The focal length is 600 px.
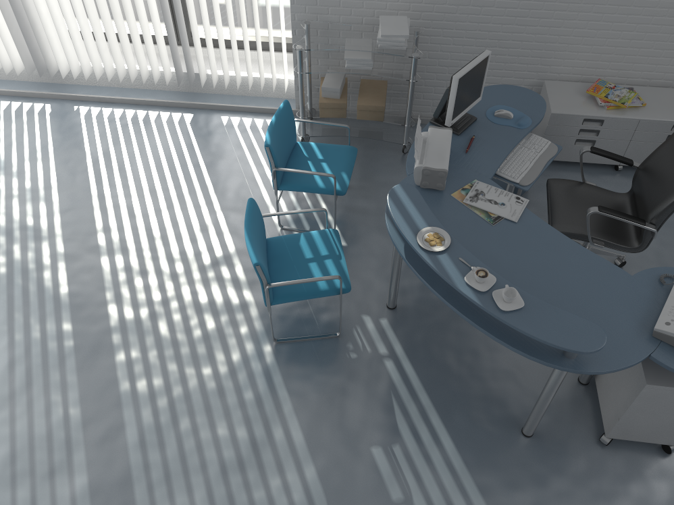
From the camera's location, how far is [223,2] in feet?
16.4

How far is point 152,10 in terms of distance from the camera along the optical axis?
4579mm

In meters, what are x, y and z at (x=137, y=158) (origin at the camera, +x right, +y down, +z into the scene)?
(-1.54, -0.73, 4.62)

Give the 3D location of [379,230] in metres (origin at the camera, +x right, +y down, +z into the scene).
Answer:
(0.29, -0.15, 4.12)

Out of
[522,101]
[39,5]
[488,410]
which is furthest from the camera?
[39,5]

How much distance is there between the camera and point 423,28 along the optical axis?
429 cm

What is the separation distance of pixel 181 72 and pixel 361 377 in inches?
123

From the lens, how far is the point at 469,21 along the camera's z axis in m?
4.29

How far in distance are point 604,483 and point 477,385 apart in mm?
764

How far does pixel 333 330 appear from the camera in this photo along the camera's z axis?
11.7 feet

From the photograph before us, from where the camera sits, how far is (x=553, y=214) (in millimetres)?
3601

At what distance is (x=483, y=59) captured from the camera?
11.2 ft

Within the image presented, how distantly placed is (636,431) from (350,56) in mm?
2915

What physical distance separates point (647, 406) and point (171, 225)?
3058 mm

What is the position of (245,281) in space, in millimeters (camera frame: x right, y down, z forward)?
(-581, 187, 3805)

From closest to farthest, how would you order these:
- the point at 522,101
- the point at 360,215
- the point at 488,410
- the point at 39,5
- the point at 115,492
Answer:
the point at 115,492 < the point at 488,410 < the point at 522,101 < the point at 360,215 < the point at 39,5

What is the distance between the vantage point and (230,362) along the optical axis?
3411 mm

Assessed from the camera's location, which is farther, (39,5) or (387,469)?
(39,5)

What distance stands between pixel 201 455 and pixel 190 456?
0.18ft

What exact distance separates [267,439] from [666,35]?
3819 mm

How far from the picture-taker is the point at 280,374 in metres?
3.36

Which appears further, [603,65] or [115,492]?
[603,65]

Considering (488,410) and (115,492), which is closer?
(115,492)
